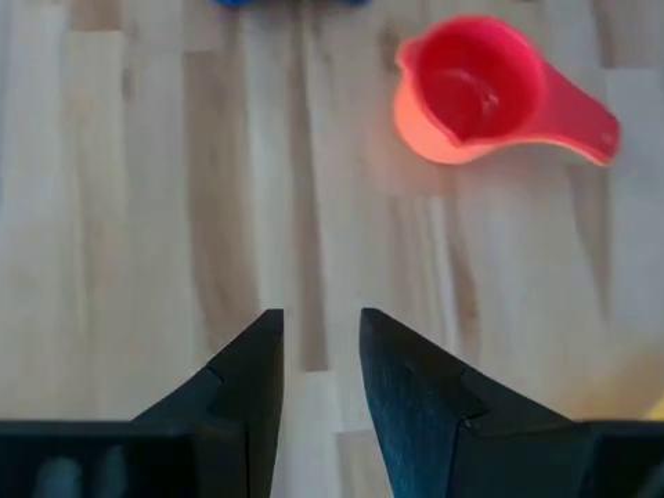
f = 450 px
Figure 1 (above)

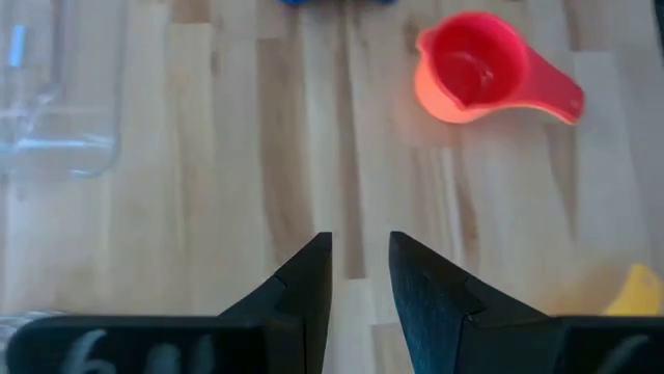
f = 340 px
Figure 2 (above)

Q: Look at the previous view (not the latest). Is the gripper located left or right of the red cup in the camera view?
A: left
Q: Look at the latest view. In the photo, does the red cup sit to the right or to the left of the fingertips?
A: right
